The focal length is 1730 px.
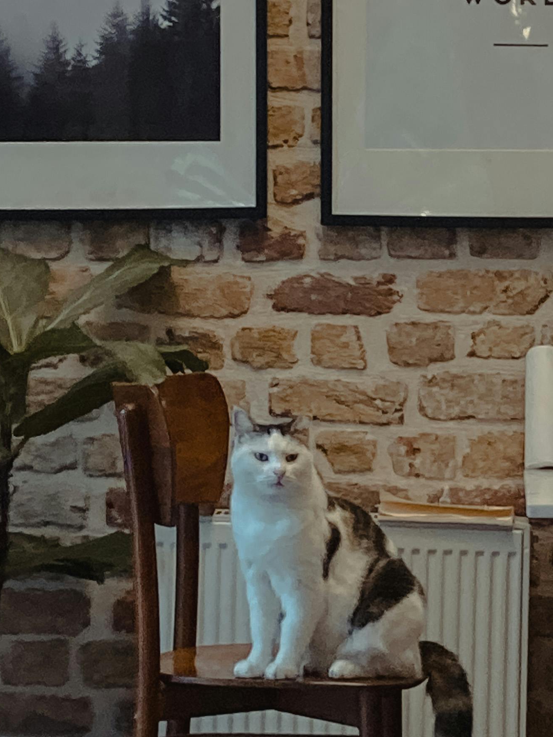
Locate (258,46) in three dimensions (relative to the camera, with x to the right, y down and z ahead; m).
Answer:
(-0.04, -0.64, 3.45)

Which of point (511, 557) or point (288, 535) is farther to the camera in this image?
point (511, 557)

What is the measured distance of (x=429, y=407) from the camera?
347 centimetres

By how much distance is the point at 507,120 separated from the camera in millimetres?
3398

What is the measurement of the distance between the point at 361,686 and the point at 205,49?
4.51 ft

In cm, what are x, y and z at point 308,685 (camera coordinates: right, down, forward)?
(5, 49, 274)

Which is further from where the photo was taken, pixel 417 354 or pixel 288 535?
pixel 417 354

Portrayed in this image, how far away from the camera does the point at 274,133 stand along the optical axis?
11.4 feet

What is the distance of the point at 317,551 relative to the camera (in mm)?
2752

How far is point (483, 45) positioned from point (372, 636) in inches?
49.1

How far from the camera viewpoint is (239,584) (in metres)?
3.36

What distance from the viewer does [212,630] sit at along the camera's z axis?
336 centimetres

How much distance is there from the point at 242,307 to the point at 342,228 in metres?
0.26

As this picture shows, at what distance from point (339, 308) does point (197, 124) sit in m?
0.47

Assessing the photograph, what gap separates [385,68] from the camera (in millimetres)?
3416

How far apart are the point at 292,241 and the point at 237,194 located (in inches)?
5.8

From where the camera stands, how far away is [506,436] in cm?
346

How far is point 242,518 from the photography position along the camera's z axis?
2.78 metres

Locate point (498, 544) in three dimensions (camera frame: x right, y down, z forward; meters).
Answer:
(0.42, 0.33, 3.28)

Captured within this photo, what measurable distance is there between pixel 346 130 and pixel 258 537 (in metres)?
1.02

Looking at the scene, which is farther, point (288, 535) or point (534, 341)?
point (534, 341)
